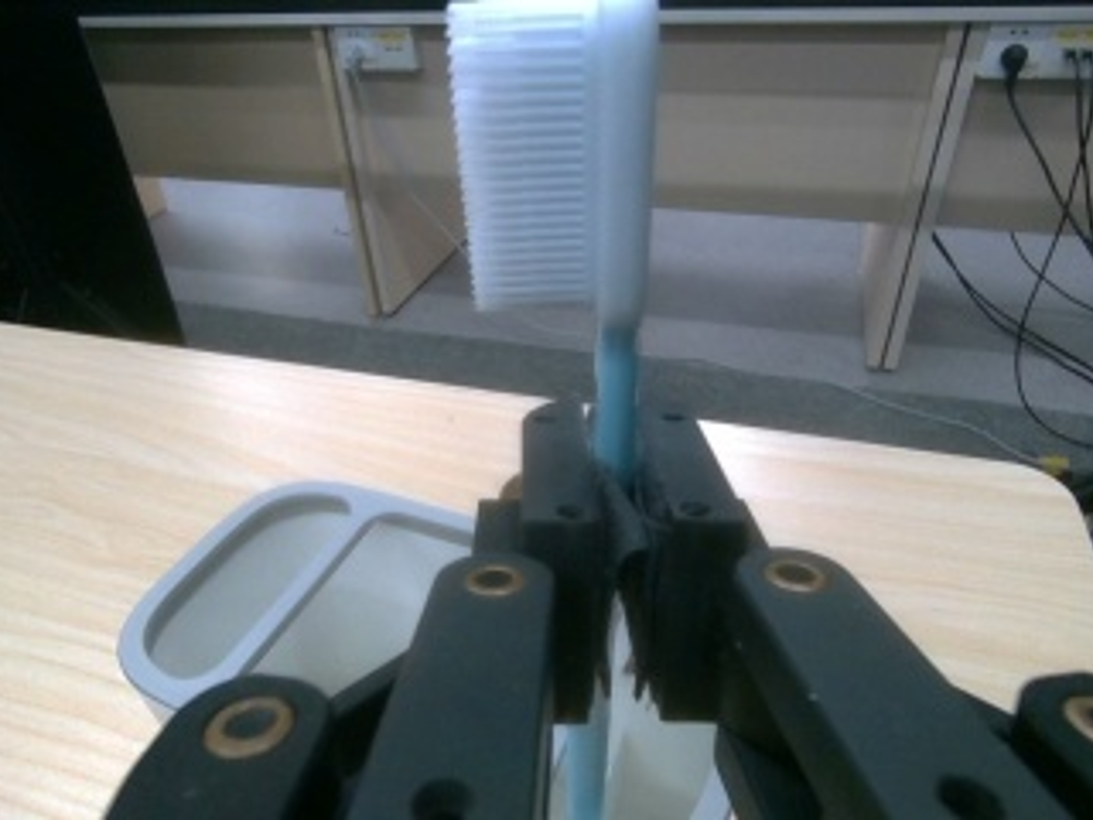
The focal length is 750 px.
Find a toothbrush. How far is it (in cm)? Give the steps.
Location: (555, 59)
Edge pixels: (469, 244), (647, 244)
Size in the image = 647 - 469 = 178 px
Actual size ≈ 2.0 cm
Distance from the camera = focal length * actual size / size in the image = 750 * 2.0 / 178 = 8.4 cm
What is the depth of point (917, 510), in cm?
35.4
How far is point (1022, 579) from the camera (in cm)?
31.8
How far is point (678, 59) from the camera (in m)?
1.379
